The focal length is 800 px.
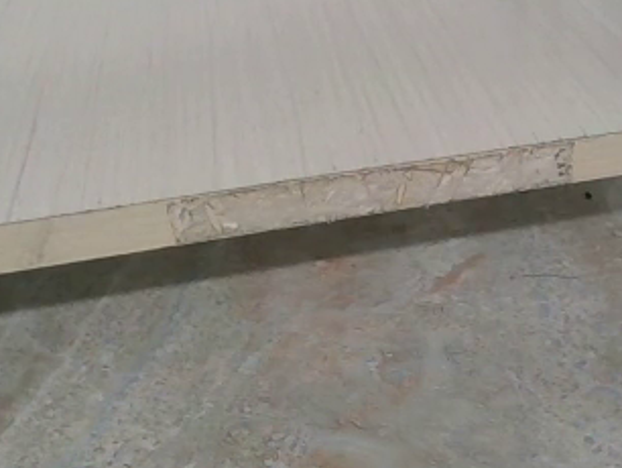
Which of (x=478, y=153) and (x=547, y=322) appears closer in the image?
(x=478, y=153)

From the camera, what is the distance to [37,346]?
11.06 inches

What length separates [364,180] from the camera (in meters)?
0.229

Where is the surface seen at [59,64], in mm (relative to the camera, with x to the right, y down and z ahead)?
(-87, -59, 304)

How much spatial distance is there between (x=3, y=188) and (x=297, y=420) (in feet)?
0.347

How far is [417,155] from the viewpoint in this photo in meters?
0.229

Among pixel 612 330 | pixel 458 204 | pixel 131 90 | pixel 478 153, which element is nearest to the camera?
pixel 478 153

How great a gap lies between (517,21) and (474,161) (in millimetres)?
97

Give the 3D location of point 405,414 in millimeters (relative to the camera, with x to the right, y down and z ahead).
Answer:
(28, 54, 236)

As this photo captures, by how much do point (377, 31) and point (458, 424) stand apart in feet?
0.497

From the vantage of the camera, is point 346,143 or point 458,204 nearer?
point 346,143

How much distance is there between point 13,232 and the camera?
224 millimetres

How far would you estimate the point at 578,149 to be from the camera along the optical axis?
0.759ft

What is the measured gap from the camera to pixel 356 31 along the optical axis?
0.305 m

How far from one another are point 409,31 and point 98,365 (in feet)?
0.529

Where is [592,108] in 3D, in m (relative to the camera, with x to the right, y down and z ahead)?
(0.087, -0.039, 0.242)

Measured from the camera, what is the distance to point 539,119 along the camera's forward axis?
239 mm

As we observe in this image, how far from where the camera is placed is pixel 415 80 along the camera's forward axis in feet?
0.881

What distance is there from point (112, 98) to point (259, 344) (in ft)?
0.308

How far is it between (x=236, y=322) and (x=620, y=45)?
167 mm

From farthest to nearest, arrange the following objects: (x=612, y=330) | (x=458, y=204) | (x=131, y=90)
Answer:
1. (x=458, y=204)
2. (x=131, y=90)
3. (x=612, y=330)

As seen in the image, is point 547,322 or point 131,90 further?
point 131,90

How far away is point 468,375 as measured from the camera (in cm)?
24.5
